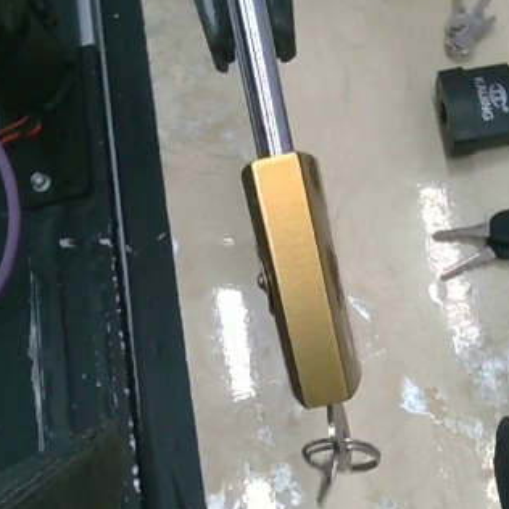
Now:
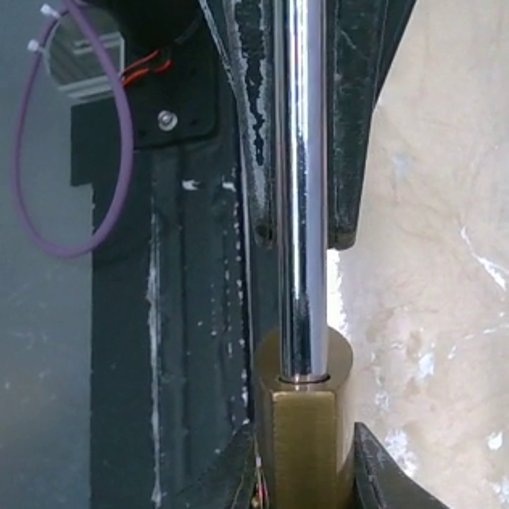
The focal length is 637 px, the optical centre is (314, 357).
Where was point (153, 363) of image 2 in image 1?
[39, 419]
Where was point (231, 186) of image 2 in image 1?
[107, 241]
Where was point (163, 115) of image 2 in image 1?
[36, 177]
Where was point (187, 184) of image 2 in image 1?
[64, 242]
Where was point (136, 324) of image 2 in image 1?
[19, 382]
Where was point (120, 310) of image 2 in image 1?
[1, 369]
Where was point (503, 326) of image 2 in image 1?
[370, 355]
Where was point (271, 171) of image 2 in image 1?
moved
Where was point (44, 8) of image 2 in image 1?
out of view
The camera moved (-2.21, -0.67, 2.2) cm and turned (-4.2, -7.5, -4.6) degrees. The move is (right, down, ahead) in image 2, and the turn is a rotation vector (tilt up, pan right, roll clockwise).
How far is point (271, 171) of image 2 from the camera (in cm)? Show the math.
Same point in image 1: it moved, so can't triangulate
Depth ~ 10.1 cm
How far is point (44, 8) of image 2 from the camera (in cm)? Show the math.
Same point in image 1: out of view, so can't triangulate
Depth ~ 48.6 cm
